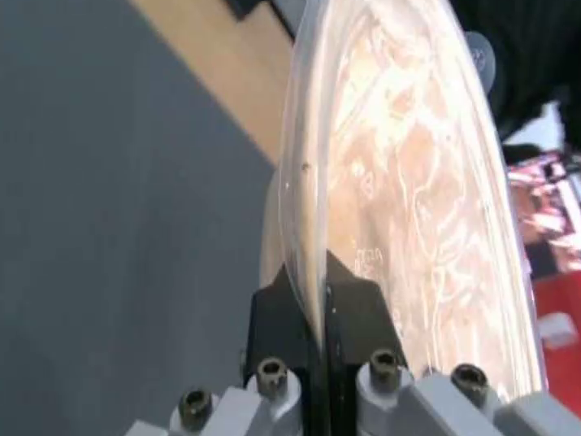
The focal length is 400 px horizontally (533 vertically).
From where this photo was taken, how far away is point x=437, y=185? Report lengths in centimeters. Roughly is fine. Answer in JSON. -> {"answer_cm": 20}
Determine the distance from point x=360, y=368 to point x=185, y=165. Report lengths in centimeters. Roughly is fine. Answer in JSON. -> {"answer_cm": 26}
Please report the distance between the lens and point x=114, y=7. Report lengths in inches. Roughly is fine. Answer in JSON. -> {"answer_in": 12}
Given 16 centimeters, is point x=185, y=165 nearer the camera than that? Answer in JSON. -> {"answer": false}
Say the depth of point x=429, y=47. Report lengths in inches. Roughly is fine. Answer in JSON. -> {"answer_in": 8}
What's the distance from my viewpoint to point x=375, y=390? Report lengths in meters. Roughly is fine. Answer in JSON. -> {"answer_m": 0.09}
